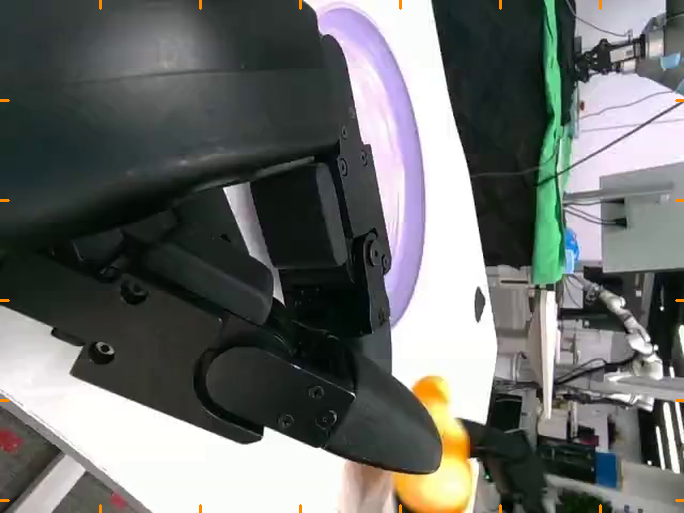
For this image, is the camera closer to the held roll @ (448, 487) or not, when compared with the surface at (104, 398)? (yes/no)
No.
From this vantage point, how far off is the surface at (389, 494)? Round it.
13 inches.
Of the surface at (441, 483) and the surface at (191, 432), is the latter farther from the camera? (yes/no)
No.
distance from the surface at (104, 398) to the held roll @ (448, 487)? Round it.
10 inches.
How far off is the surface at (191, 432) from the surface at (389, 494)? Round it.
8 inches.
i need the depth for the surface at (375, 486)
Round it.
12 inches.
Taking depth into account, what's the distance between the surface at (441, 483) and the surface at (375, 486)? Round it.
2 inches.
